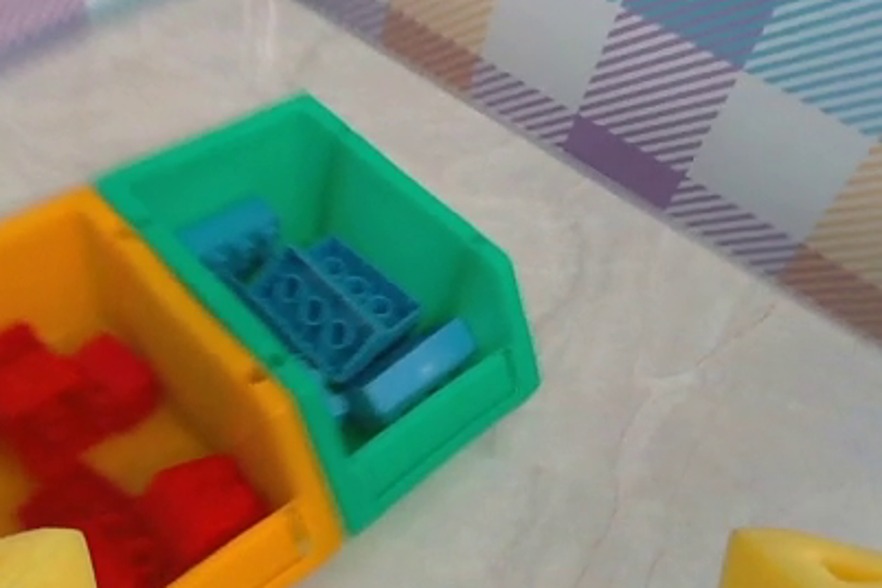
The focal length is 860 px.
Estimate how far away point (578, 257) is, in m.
0.501
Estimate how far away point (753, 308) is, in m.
0.497
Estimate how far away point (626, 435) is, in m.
0.422
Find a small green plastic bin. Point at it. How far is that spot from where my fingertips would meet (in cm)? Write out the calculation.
Where the fingertips would meet: pixel (407, 576), depth ≈ 9.3 cm
Small green plastic bin: pixel (483, 301), depth ≈ 39.2 cm
Ahead = object depth - fingertip depth = 39.2 - 9.3 = 29.9 cm
Right of the fingertips ≈ 3.7 cm
Down from the fingertips ≈ -1.2 cm
Total distance = sqrt(ahead^2 + right^2 + down^2) = sqrt(29.9^2 + 3.7^2 + (-1.2)^2) = 30.2 cm
